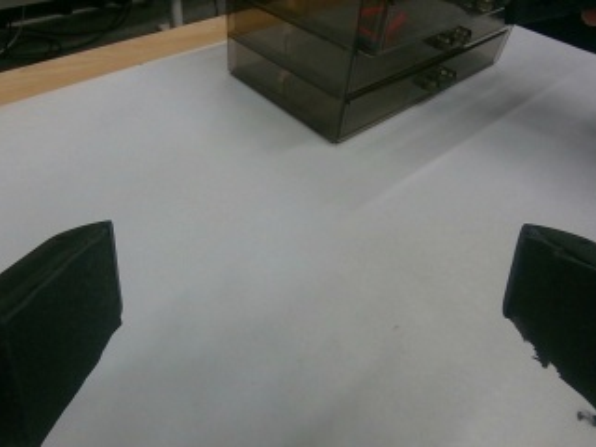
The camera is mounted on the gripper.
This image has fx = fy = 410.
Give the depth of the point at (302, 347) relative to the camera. Depth: 18.9 centimeters.
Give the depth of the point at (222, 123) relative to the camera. Depth: 30.3 centimeters.
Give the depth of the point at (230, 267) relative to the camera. Depth: 21.5 centimeters.
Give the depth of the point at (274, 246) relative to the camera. Depth: 22.8 centimeters.
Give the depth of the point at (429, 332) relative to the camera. Depth: 20.1 centimeters.
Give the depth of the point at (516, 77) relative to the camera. Depth: 39.9 centimeters.
